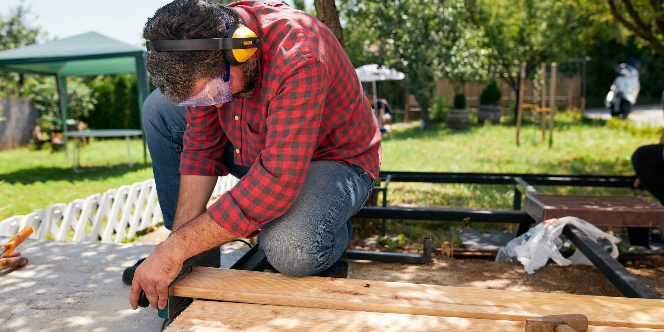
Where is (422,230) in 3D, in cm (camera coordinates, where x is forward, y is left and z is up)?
(401, -78, -56)

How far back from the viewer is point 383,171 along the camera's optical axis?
4242 millimetres

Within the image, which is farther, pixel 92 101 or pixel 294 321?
pixel 92 101

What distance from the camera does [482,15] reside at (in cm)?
1537

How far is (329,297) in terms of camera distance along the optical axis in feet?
4.79

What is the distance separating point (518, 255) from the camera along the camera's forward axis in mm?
2631

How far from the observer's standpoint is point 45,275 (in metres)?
2.28

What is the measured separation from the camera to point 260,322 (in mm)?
1360

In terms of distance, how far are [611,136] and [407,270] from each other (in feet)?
33.0

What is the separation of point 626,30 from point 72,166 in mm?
18199

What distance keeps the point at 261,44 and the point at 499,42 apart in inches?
576

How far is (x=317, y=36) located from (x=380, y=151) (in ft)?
2.43

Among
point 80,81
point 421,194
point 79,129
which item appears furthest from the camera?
point 80,81

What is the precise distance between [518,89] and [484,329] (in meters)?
14.9

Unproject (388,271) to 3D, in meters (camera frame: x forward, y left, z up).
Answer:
(2.60, -0.32, -0.59)

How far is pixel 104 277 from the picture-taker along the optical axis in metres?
2.28

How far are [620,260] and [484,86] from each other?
17251mm

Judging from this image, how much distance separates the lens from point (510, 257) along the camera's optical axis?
2.78 metres

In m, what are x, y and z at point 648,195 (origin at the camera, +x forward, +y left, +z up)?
(5.24, -3.59, -0.33)

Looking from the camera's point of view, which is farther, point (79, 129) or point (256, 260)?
point (79, 129)

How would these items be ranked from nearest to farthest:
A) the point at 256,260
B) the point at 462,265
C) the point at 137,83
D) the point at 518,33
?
the point at 256,260 → the point at 462,265 → the point at 137,83 → the point at 518,33

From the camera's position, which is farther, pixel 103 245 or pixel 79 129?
pixel 79 129

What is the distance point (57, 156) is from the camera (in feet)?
37.9
